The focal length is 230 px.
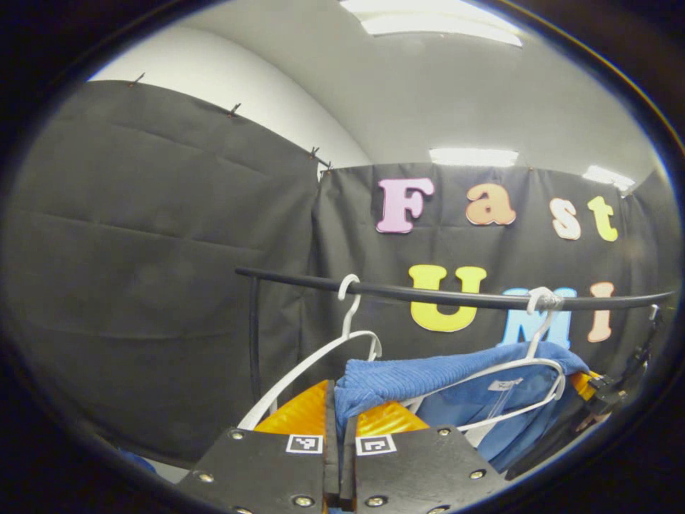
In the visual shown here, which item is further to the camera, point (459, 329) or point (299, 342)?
point (299, 342)

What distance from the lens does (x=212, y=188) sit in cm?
81.0

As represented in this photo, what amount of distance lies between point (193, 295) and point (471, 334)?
1132 millimetres

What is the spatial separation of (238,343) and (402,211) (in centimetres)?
103.4

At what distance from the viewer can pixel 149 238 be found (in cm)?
58.2

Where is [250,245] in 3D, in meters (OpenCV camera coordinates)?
(-0.411, -0.057, 0.954)

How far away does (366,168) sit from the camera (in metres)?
1.222

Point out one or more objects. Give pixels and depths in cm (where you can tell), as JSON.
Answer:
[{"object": "ceiling", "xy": [454, 100]}, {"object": "black rail", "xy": [439, 294], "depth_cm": 27.3}, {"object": "blue ribbed sweater", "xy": [454, 375]}]

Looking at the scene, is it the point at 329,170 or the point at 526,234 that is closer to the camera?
the point at 526,234

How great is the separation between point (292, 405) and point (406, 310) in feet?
3.092

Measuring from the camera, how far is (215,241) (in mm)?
814

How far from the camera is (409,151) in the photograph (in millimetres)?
2586

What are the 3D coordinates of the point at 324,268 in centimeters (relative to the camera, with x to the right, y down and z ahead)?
(-9.2, 6.4, 115.0)

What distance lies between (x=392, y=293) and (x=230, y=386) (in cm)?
96.0

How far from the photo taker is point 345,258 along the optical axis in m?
1.142

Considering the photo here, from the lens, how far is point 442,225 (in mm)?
992

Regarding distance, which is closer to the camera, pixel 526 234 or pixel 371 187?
pixel 526 234

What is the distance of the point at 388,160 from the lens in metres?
2.790
